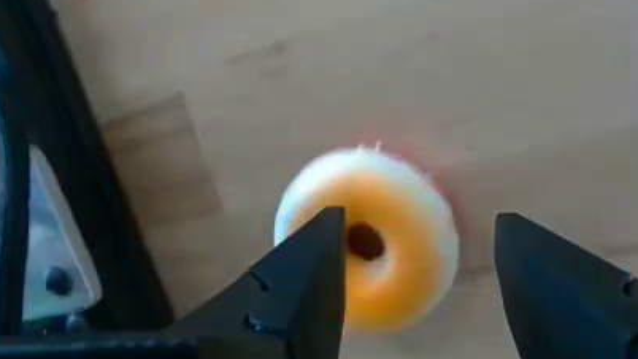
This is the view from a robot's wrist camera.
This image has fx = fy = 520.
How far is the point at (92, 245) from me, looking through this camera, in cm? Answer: 16.5
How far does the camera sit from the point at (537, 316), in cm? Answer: 8.3
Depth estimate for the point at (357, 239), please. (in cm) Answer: 13.4
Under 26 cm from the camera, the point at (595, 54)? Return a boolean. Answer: True
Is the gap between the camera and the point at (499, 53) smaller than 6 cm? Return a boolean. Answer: False
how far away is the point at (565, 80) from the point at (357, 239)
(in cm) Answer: 6.5
